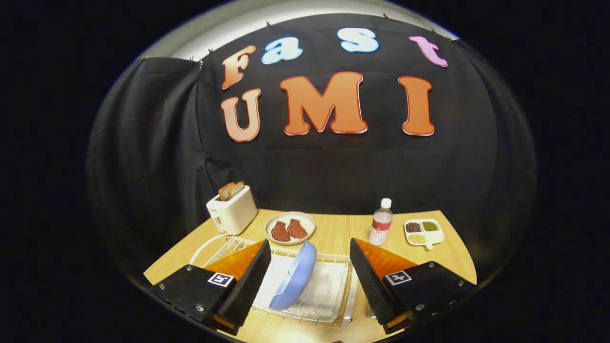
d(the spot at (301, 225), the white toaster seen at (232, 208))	11 inches
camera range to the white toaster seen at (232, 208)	20 inches
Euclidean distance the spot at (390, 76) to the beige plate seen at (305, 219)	30 inches
